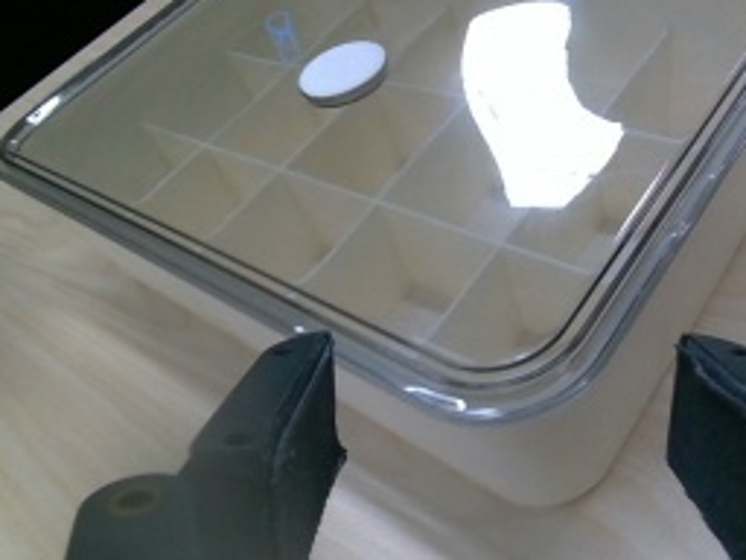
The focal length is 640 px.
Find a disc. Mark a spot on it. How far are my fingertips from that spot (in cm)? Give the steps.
Where the fingertips would meet: pixel (497, 374), depth: about 11.2 cm
Disc: pixel (342, 71), depth: about 23.7 cm
Forward = object depth - fingertip depth = 23.7 - 11.2 = 12.5 cm
Right of the fingertips: about -4.8 cm
Down from the fingertips: about -10.6 cm
Total distance = sqrt(forward^2 + right^2 + down^2) = sqrt(12.5^2 + (-4.8)^2 + (-10.6)^2) = 17.1 cm
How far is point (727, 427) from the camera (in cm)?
8.3
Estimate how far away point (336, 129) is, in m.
0.279
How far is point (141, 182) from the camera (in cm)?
31.9
